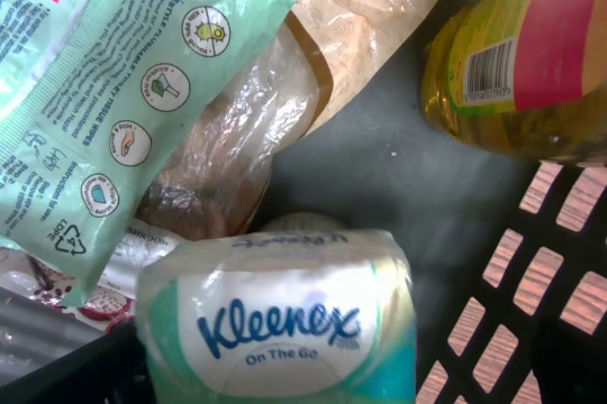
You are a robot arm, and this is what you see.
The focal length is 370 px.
Please tell me if, in the camera image, the end effector must shift up or down to be aimed at the teal packet located at <109, 69>. Reply in plain English.
In my own camera frame, to point at the teal packet located at <109, 69> I have to go up.
Depth of the teal packet located at <109, 69> from the viewer? Reply in plain English.
Relative to the camera, the teal packet located at <109, 69> sits at a depth of 101 millimetres.
Need depth of the yellow bottle from the camera. Reply in plain English.
In this image, the depth of the yellow bottle is roughly 80 millimetres.
In order to align with the yellow bottle, should the arm translate left or right? Reply in plain English.
Measured against the claw, the yellow bottle lies right.
